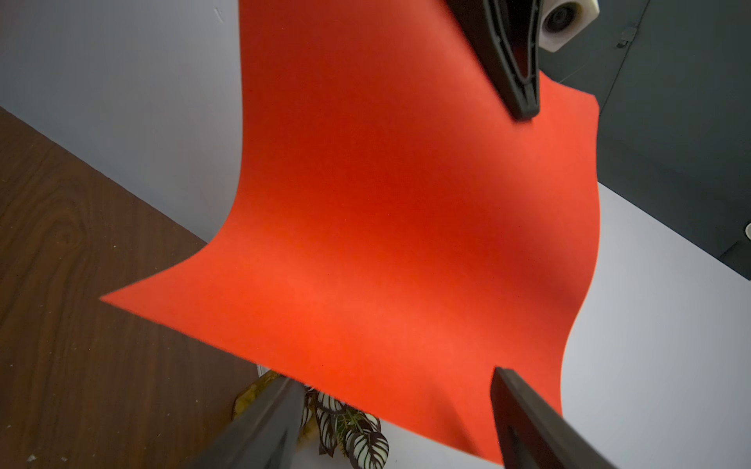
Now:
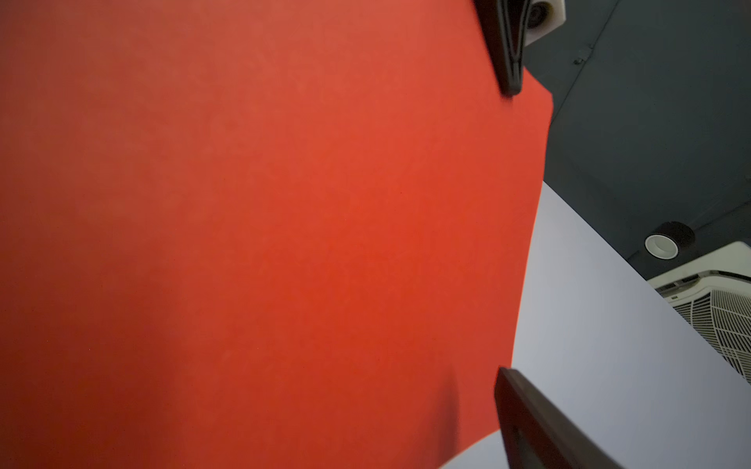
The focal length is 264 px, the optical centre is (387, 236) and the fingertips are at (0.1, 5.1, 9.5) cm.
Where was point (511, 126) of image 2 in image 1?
[536, 148]
